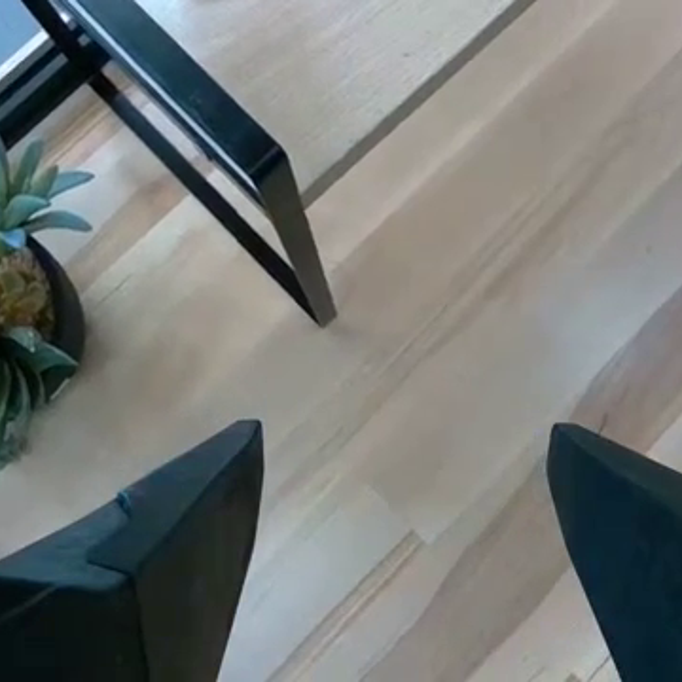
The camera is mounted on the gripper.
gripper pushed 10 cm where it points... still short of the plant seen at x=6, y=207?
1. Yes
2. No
1
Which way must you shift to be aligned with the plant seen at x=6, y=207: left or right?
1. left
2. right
1
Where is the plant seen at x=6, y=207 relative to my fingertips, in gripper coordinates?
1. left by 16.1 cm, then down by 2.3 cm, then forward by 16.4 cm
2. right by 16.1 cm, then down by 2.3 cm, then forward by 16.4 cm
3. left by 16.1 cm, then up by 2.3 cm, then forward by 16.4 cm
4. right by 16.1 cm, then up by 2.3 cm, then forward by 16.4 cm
3
